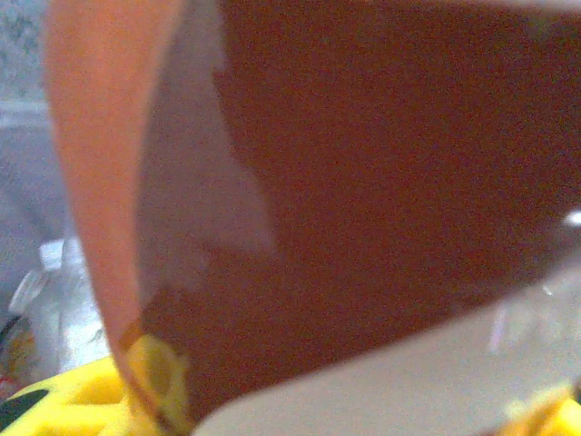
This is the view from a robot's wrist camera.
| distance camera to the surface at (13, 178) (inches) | 8 |
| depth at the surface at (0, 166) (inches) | 8 |
